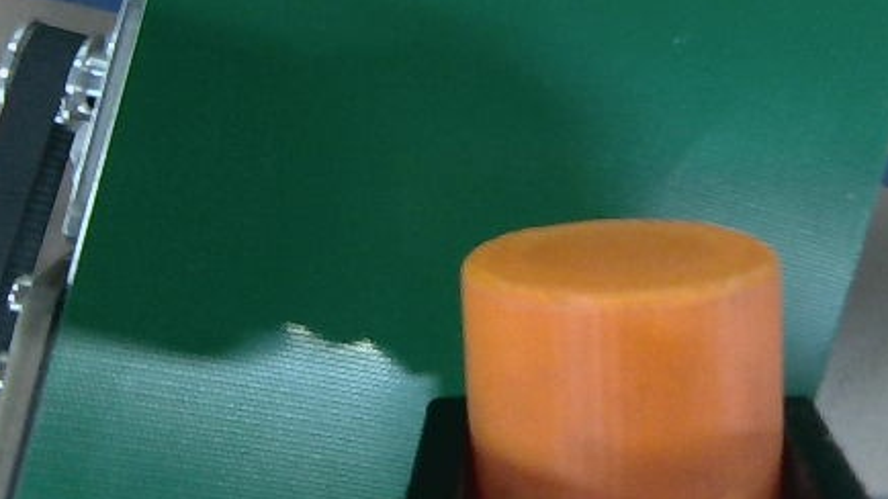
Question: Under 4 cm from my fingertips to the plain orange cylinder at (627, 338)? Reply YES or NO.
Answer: NO

